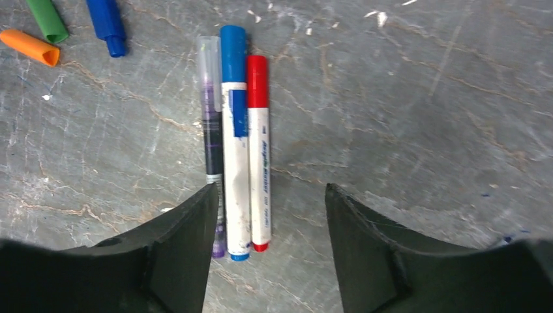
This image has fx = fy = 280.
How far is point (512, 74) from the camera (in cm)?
16.1
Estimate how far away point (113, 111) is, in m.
0.186
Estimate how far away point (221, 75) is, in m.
0.168
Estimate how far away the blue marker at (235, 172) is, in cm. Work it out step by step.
Physical size ≈ 14.2 cm
Opposite edges: (232, 25), (238, 260)
Apparent size = sqrt((238 - 232)^2 + (260 - 25)^2) = 235 px
Depth = focal length * physical size / apparent size = 280 * 14.2 / 235 = 16.9 cm
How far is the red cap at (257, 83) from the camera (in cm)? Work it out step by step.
Physical size ≈ 3.0 cm
Opposite edges: (257, 55), (257, 107)
Apparent size = 107 - 55 = 52 px
Depth = focal length * physical size / apparent size = 280 * 3.0 / 52 = 16.2 cm
